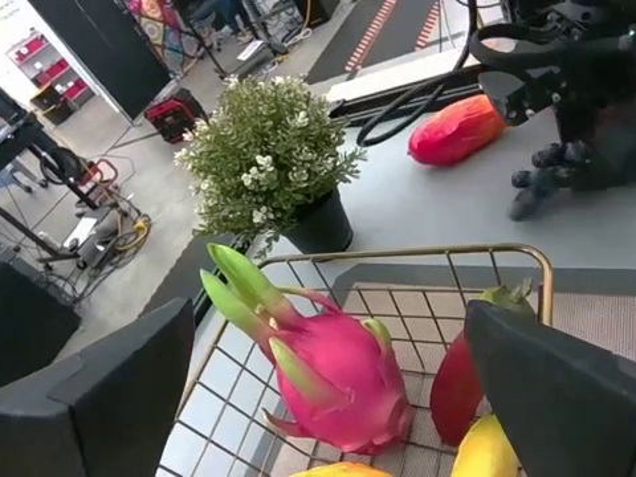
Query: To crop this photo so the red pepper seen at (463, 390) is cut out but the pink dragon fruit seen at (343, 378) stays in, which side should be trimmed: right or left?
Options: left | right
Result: right
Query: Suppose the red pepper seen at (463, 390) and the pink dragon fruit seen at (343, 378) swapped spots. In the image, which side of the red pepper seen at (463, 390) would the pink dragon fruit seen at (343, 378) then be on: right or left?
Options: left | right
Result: right
